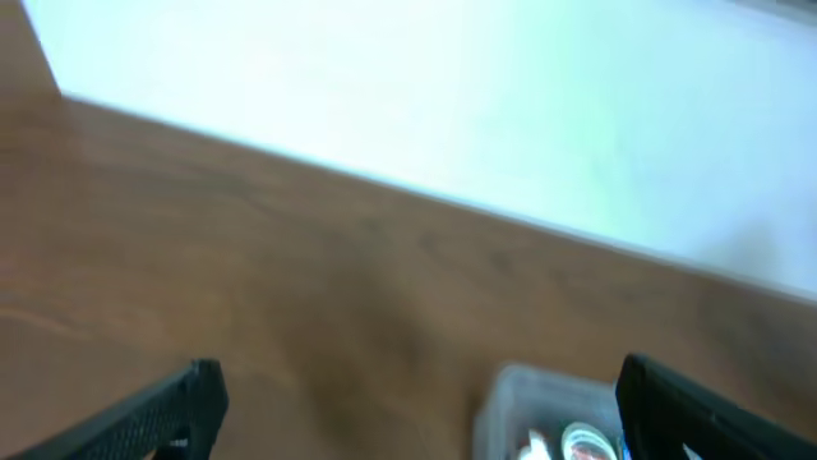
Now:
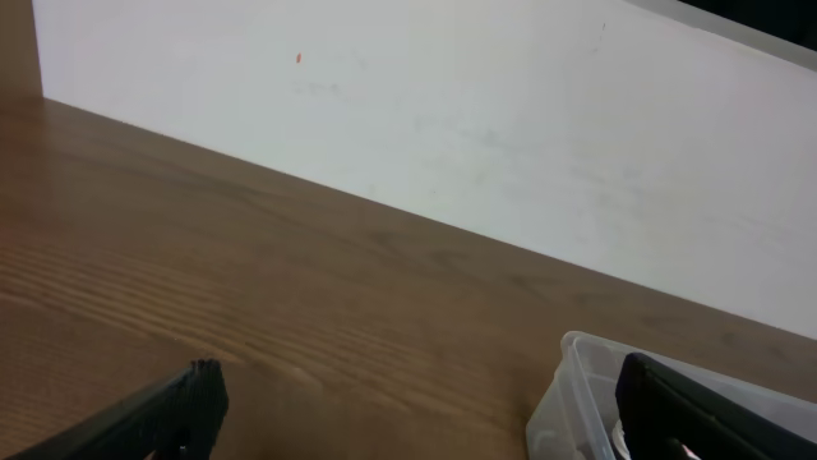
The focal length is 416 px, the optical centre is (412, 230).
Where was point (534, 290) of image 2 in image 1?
[515, 273]
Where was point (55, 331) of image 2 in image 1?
[107, 361]
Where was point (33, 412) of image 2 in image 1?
hidden
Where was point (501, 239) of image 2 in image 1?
[494, 213]
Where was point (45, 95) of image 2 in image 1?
[60, 89]
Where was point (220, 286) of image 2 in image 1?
[228, 302]
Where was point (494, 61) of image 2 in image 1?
[480, 52]
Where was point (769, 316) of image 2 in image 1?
[760, 282]
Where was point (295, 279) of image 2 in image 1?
[292, 286]
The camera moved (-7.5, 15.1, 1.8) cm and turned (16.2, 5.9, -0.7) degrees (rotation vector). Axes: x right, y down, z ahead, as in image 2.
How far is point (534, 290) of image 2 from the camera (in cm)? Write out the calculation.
Same point in image 1: (515, 273)
Lens distortion: small
With the camera's turn undone = (515, 273) rotated by (-16.2, -5.9, 0.7) degrees = (475, 398)
Parallax in y = 398 − 290 = 108 px
Pixels from centre = 398 − 230 = 168 px
Depth = (focal length × move down − pixels from centre × move ahead) / parallax = (416 × 15.1 − 168 × 1.8) / 108 = (6281.6 − 302.4) / 108 = 5979.2 / 108 = 55.4 cm
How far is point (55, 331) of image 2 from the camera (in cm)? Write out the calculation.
Same point in image 1: (107, 361)
Lens distortion: small
With the camera's turn undone = (107, 361) rotated by (-16.2, -5.9, 0.7) degrees = (-24, 524)
Parallax in y = 524 − 331 = 193 px
Pixels from centre = 524 − 230 = 294 px
Depth = (focal length × move down − pixels from centre × move ahead) / parallax = (416 × 15.1 − 294 × 1.8) / 193 = (6281.6 − 529.2) / 193 = 5752.4 / 193 = 29.8 cm
